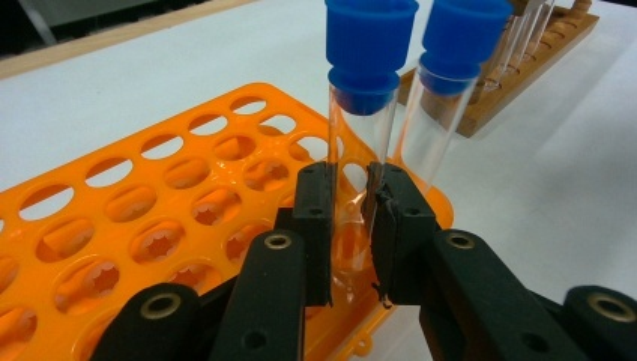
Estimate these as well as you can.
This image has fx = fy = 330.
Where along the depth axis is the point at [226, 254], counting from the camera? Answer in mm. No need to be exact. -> Roughly 104 millimetres from the viewpoint.
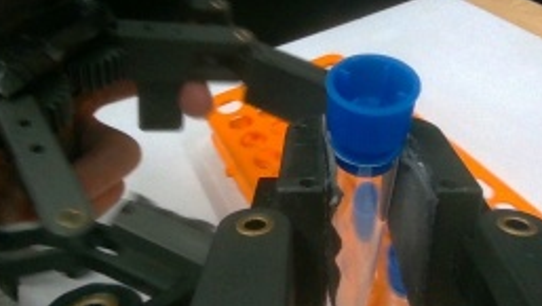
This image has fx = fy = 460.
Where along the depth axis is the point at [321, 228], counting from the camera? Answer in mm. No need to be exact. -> Roughly 76 millimetres from the viewpoint.
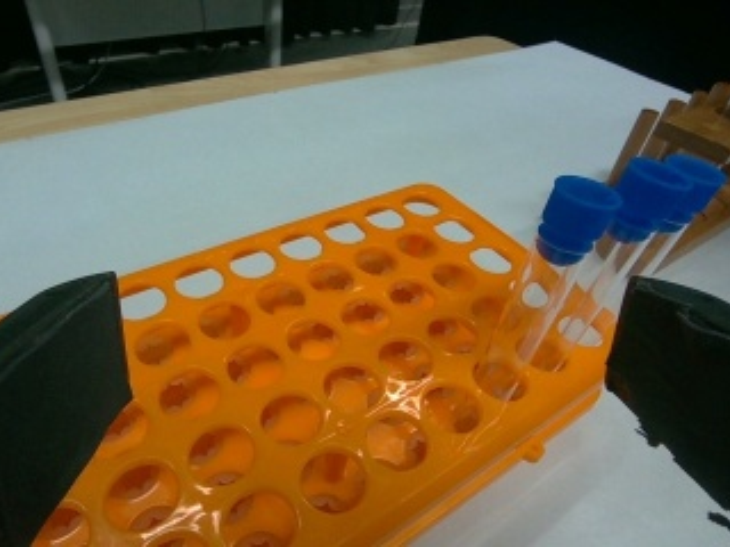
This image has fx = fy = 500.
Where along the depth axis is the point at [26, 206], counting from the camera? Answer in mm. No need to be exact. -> Roughly 271 millimetres from the viewpoint.
